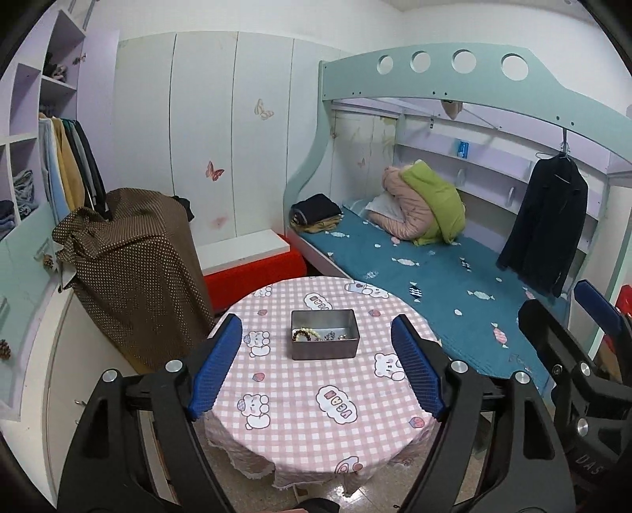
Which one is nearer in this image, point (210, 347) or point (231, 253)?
point (210, 347)

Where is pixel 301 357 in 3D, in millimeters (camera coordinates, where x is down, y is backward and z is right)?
(222, -489, -31)

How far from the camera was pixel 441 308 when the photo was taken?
1.026 m

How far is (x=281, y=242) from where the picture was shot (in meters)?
1.608

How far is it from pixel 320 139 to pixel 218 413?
172.8 cm

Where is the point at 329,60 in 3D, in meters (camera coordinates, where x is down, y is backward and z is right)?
(-1.420, -1.369, 0.093)

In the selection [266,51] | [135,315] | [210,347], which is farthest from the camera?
[266,51]

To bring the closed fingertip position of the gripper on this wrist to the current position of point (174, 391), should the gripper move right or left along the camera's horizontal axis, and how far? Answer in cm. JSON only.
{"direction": "left", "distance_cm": 4.7}

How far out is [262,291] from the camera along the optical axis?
2.289ft

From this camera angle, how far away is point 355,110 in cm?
166.6

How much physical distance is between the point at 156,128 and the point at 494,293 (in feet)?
7.091

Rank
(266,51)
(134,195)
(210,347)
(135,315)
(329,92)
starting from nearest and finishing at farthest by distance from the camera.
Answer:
(210,347)
(135,315)
(134,195)
(266,51)
(329,92)

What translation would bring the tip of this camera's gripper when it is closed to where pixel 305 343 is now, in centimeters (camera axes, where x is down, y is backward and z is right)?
(14.4, -33.5, -2.3)

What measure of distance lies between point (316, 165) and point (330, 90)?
0.575m

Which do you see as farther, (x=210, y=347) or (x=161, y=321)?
(x=161, y=321)

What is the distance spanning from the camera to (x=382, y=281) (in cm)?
121.3

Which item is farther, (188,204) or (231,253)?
(231,253)

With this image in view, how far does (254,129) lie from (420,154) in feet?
4.675

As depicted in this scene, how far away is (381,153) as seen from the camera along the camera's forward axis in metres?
2.029

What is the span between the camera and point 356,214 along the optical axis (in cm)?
198.2

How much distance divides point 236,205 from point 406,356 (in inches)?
63.87

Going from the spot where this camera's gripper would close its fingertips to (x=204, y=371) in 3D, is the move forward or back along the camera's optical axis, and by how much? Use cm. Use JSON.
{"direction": "back", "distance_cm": 5.5}

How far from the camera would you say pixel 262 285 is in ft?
4.953

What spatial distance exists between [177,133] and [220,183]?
1.467 ft

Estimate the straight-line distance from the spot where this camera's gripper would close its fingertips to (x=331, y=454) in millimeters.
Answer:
359

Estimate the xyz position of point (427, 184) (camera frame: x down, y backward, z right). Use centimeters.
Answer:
(-48.5, -151.4, 76.9)

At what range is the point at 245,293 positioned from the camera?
146.1 cm
